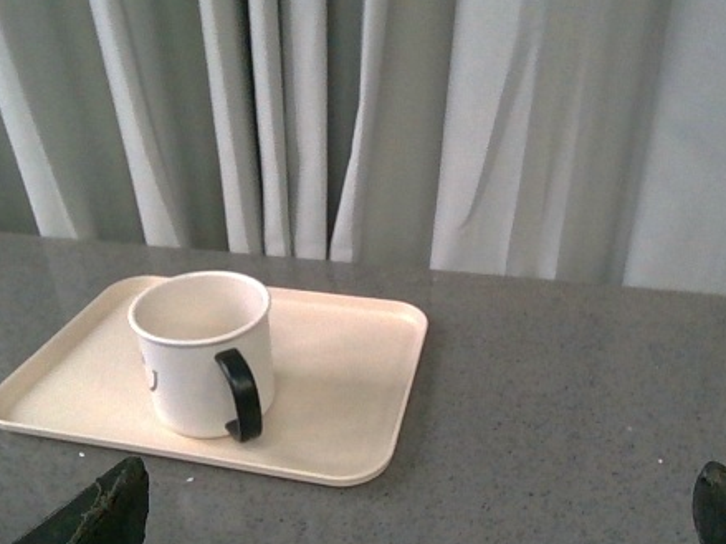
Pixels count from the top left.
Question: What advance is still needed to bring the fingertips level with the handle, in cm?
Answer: ~26.1 cm

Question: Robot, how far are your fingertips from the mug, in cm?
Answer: ~41.6 cm

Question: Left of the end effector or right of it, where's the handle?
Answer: left

